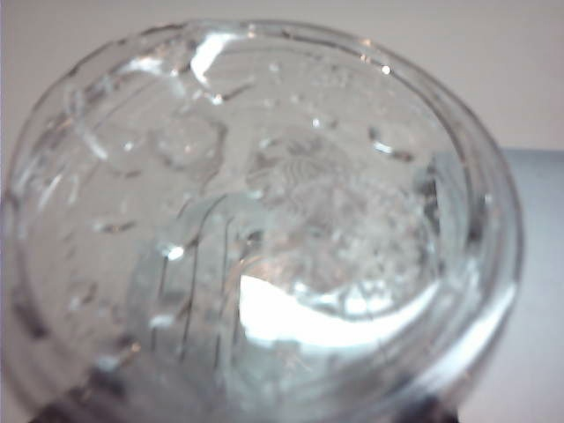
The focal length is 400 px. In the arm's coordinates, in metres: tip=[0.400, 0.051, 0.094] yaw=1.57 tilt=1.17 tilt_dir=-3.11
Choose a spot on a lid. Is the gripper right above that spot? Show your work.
Lid: at (264, 220)
Where the gripper would land: below the picture
Gap right in the picture ~ -0.008 m
Gap up in the picture ~ 0.087 m
Picture right, in the arm's axes = (cos(yaw), sin(yaw)) = (cos(1.57), sin(1.57)) = (0.001, 1.000)
Picture up, in the arm's axes = (-sin(yaw), cos(yaw)) = (-1.000, 0.001)
Move = gap right * picture right + gap up * picture up = -0.008 * (0.001, 1.000) + 0.087 * (-1.000, 0.001) = (-0.087, -0.008) m
Target = tip + move = (0.400, 0.051) + (-0.087, -0.008) = (0.313, 0.043) m
Length of the move = sqrt((-0.087)**2 + (-0.008)**2) = 0.087 m
Lined up (within 0.02 m)? 0.087 >= 0.02, so no
